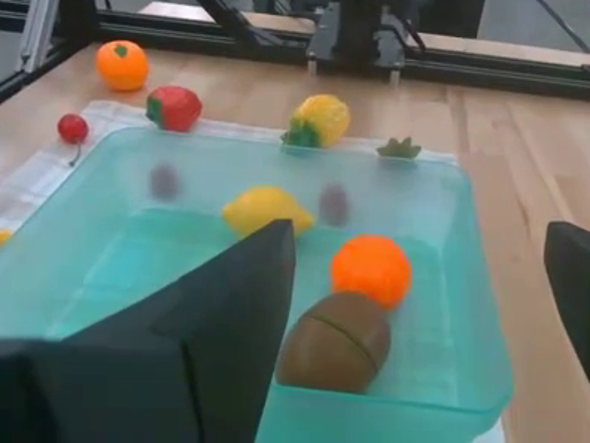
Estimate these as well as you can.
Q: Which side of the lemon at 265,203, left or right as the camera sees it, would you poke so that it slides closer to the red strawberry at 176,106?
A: right
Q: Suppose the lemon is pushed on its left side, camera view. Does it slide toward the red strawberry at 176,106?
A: no
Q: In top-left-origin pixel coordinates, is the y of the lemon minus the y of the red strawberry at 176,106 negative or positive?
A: positive
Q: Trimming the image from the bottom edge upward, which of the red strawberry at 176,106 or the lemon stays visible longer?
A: the red strawberry
